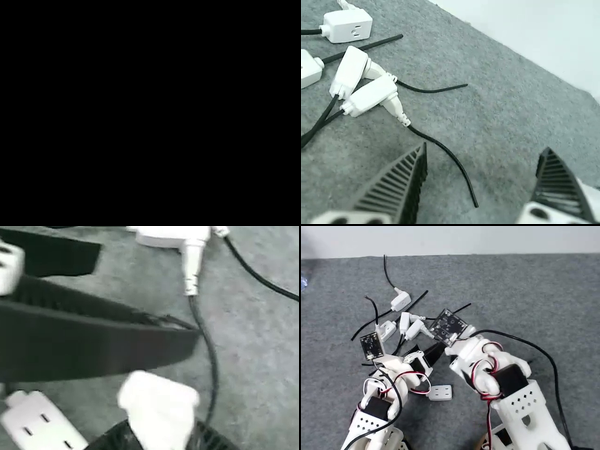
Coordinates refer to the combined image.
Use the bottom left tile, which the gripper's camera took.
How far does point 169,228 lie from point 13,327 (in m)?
0.194

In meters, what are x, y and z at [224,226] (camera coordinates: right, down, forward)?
(0.058, -0.085, 0.287)

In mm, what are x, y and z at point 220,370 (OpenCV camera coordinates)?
(53, 25, 275)

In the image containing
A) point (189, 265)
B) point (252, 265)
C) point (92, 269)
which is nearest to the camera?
point (92, 269)

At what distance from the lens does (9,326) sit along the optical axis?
0.089 m

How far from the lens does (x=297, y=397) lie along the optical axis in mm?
280

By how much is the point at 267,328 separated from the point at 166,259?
0.315ft

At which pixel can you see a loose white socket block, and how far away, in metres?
[44,436], 0.225 metres

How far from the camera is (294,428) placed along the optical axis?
27.3cm

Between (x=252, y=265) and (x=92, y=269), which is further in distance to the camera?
(x=252, y=265)

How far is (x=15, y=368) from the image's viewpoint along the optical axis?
0.092 metres

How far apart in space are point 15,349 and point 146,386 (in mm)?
47

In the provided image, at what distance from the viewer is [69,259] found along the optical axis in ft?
0.539

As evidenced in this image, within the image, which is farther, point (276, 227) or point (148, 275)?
point (276, 227)

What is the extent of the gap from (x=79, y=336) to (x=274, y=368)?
0.218m

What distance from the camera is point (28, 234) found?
15.4 centimetres

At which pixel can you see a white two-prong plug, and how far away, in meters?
[159,406], 0.119 meters

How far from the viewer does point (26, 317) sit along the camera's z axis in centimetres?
9.0

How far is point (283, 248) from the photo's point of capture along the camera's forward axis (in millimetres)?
309
